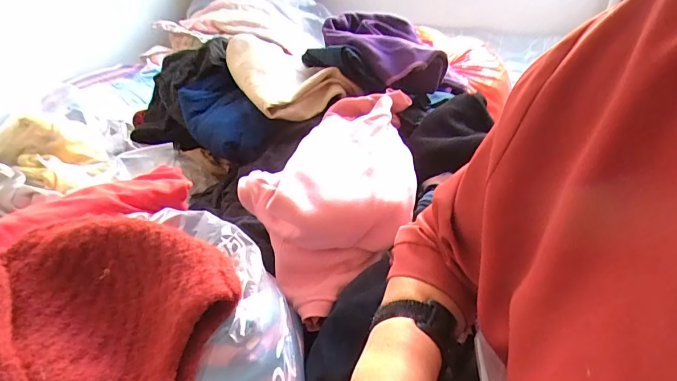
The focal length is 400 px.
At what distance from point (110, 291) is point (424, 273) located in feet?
0.964

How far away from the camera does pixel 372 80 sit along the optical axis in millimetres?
713

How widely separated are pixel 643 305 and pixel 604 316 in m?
0.020

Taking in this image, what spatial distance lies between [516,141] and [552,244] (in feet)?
0.216

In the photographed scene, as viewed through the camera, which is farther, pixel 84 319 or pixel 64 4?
pixel 64 4

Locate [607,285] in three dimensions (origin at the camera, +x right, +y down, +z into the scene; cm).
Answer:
(14.1, 5.0, 20.9)

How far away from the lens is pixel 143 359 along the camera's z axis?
343 mm

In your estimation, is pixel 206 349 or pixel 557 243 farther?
pixel 206 349

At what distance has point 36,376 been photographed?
312 mm

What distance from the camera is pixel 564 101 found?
22.9 centimetres

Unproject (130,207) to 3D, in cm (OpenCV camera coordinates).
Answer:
(-26.7, 2.2, 51.0)

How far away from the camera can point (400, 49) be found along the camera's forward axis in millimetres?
697

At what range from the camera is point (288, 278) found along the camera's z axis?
0.556 m

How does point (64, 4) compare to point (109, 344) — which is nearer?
point (109, 344)

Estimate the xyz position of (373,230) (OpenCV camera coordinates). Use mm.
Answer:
(47, 54, 533)

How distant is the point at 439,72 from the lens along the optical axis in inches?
28.81

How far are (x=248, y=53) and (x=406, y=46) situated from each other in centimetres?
28.2

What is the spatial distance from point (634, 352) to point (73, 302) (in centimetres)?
42.8

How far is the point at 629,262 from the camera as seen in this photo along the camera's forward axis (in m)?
0.201

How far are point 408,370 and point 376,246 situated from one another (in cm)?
28.1

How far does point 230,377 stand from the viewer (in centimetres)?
37.9

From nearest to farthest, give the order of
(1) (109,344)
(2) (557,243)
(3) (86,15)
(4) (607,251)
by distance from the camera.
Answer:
(4) (607,251)
(2) (557,243)
(1) (109,344)
(3) (86,15)

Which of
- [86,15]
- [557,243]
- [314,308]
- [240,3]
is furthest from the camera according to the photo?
[86,15]
